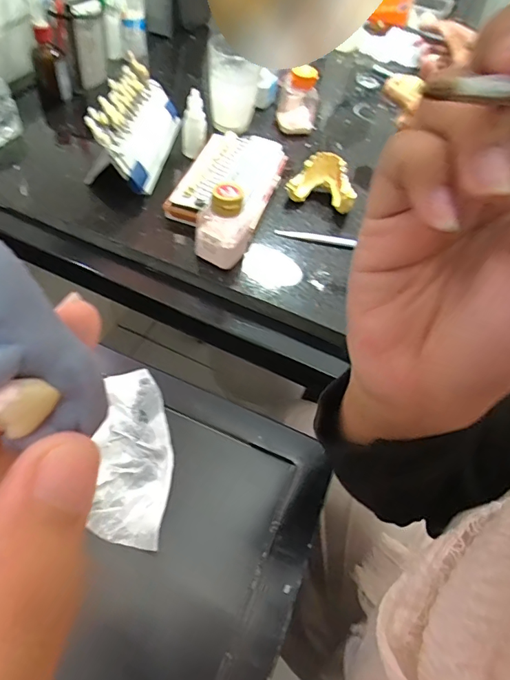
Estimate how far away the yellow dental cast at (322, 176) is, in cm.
49.3
